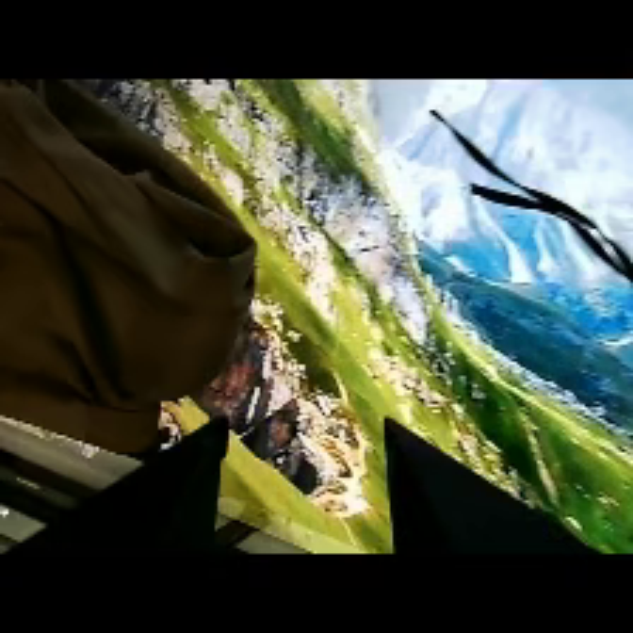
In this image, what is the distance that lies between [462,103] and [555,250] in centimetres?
13.3

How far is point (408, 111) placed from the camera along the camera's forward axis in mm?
509

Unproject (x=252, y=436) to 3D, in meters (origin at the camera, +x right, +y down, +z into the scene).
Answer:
(-0.019, 0.070, 0.534)

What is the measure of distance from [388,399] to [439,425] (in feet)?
0.14

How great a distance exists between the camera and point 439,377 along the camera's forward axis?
498mm

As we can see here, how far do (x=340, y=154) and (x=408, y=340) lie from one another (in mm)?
159

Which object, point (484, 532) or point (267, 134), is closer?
point (484, 532)

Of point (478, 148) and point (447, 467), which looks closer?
point (447, 467)

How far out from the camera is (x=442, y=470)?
5.27 inches

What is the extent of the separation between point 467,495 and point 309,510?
16.32 inches

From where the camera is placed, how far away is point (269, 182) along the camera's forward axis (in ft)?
1.75

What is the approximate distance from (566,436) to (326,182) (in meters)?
0.27

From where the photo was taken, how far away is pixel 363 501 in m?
0.51

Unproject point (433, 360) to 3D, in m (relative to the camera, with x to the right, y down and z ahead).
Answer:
(0.122, 0.007, 0.500)

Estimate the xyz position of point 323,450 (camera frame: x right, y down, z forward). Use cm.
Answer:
(3.8, 7.9, 52.0)

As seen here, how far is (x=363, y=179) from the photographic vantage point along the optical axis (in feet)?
1.69

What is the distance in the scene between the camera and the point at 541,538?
105mm

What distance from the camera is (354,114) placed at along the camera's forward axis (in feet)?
1.71

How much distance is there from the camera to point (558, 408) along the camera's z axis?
1.561 feet

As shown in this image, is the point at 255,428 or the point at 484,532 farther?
the point at 255,428
